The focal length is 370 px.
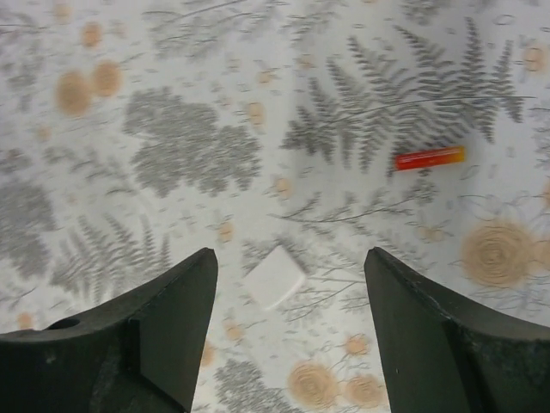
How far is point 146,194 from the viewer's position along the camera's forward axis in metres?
0.326

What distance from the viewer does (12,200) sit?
1.269 feet

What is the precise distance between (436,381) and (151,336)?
2.46 inches

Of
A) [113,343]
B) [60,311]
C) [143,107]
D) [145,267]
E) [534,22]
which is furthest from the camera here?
[60,311]

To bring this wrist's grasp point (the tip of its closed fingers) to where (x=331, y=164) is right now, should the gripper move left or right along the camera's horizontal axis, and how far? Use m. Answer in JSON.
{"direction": "right", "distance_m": 0.034}

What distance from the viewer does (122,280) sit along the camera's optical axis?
35.0 centimetres

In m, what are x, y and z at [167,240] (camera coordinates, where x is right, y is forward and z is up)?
(-0.093, 0.325, -0.029)

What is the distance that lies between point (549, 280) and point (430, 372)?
204 millimetres

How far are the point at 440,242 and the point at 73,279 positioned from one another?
339 millimetres

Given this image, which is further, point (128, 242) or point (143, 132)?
point (128, 242)

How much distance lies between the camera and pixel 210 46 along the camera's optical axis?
28.5cm

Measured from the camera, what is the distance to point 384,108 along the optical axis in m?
0.247

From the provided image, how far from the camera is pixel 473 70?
224mm

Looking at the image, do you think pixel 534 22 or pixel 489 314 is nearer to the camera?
pixel 489 314

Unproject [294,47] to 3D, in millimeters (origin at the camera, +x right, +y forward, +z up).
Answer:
(14, 262, 112)

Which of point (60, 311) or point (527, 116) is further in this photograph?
point (60, 311)

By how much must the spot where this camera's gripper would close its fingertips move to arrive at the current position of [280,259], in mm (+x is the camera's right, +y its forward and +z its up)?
(-2, 139, -21)

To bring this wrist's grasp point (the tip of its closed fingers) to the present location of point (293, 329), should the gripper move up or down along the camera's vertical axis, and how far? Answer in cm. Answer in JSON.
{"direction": "down", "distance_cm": 7.8}

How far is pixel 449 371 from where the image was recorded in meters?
0.069

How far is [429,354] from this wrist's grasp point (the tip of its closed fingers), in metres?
0.076

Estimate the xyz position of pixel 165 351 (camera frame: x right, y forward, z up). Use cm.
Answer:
(-2.7, 9.2, -3.6)

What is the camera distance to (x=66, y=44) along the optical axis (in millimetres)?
334

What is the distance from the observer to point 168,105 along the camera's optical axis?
1.002 ft

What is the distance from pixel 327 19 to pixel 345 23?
13 millimetres

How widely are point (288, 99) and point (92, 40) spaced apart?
185 millimetres

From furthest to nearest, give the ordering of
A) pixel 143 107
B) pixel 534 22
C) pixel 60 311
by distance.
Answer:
1. pixel 60 311
2. pixel 143 107
3. pixel 534 22

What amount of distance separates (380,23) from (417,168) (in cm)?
9.8
